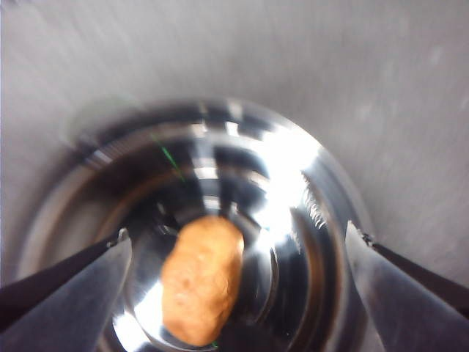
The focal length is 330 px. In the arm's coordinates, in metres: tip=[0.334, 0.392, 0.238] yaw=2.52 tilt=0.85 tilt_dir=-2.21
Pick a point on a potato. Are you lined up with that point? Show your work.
Potato: at (202, 279)
Going straight down, the gripper lands at: (235, 288)
Gap right in the picture ~ -0.024 m
Gap up in the picture ~ 0.005 m
Picture right, in the arm's axes = (cos(yaw), sin(yaw)) = (cos(2.52), sin(2.52)) = (-0.813, 0.582)
Picture up, in the arm's axes = (-sin(yaw), cos(yaw)) = (-0.582, -0.813)
Move = gap right * picture right + gap up * picture up = -0.024 * (-0.813, 0.582) + 0.005 * (-0.582, -0.813) = (0.017, -0.018) m
Goal = tip + move = (0.334, 0.392) + (0.017, -0.018) = (0.351, 0.374) m
Length of the move = sqrt(0.017**2 + (-0.018)**2) = 0.025 m
Lined up (within 0.02 m)? 0.025 >= 0.02, so no
